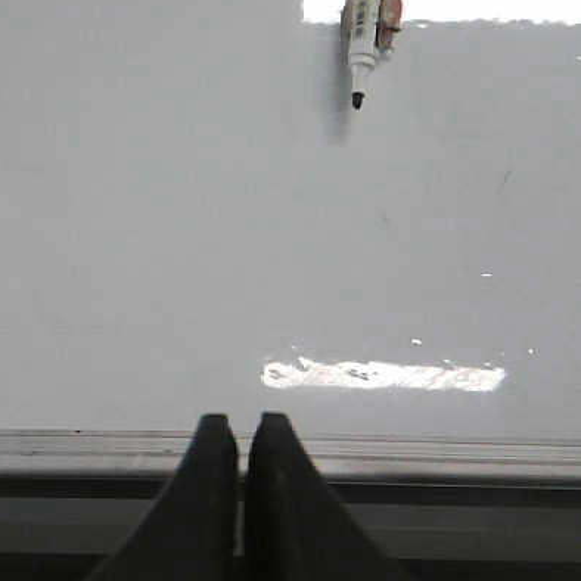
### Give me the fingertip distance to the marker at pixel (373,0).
0.298 metres

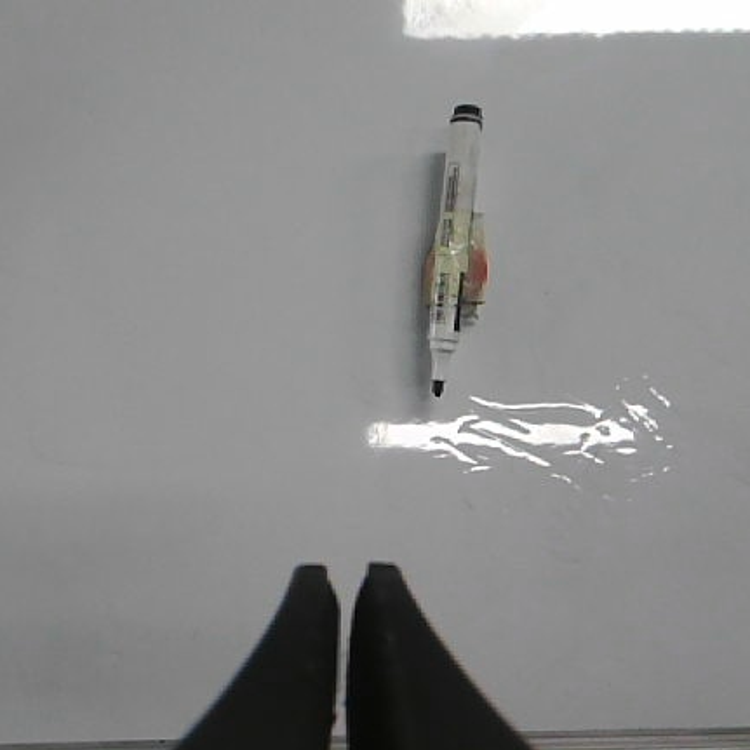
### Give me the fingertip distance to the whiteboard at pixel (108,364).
0.313 metres

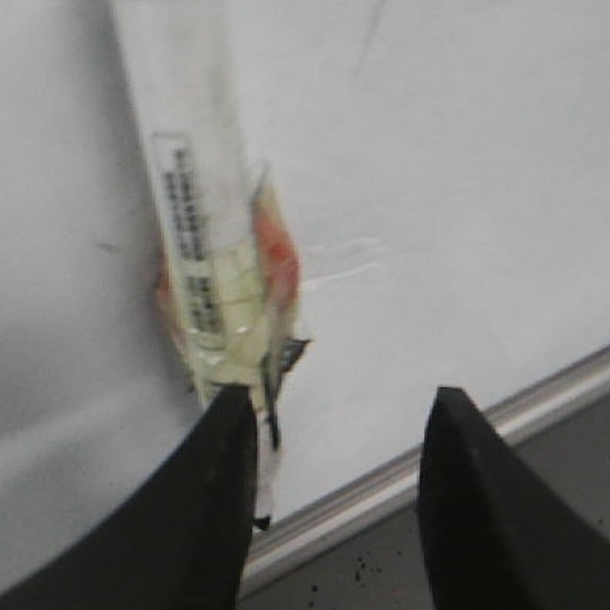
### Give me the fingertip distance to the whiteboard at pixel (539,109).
0.096 metres

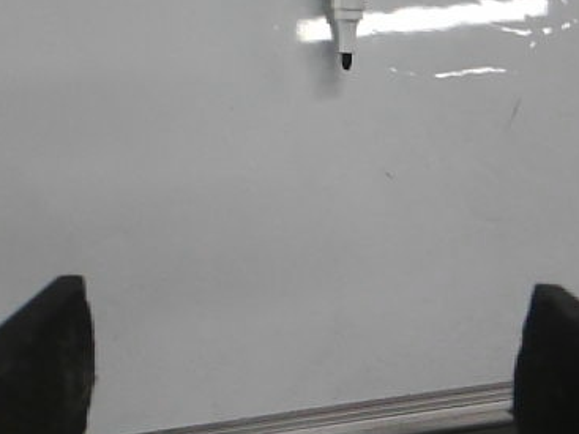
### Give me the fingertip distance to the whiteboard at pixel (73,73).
0.251 metres

